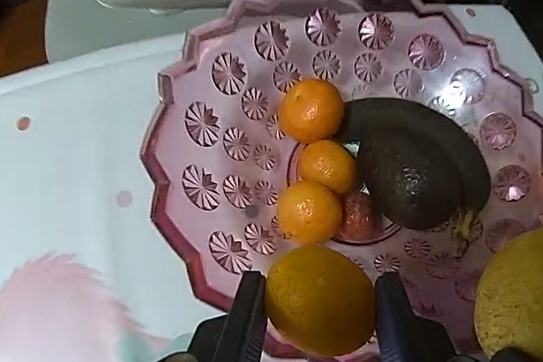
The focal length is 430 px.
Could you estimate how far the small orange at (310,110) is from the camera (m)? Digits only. 0.275
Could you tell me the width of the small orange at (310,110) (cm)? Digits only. 4.2
